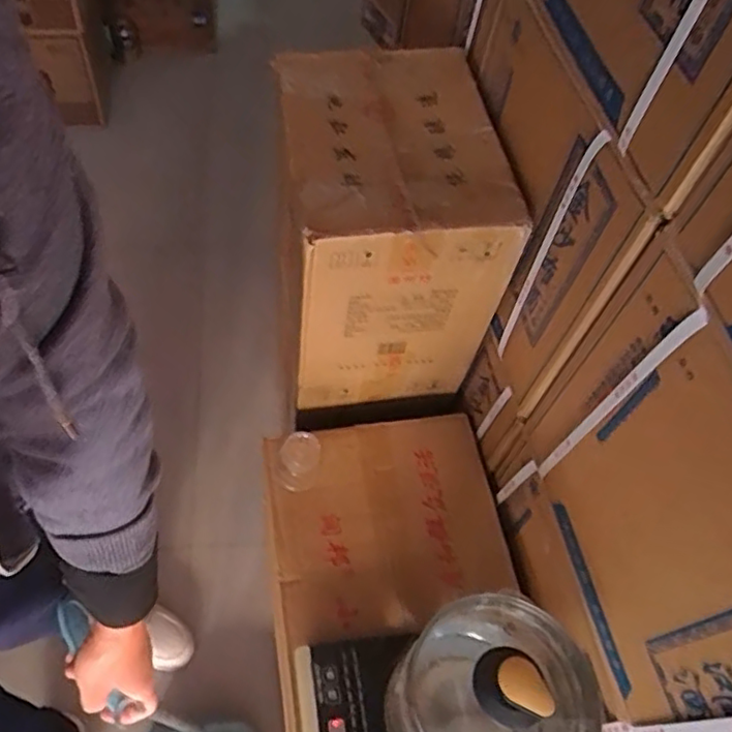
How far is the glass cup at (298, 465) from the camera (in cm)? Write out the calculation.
Edges: (298, 431), (298, 491)
Actual size ~ 7.5 cm
Apparent size = 491 - 431 = 60 px
Focal length ~ 640 px
Distance from the camera = focal length * actual size / apparent size = 640 * 7.5 / 60 = 80.0 cm
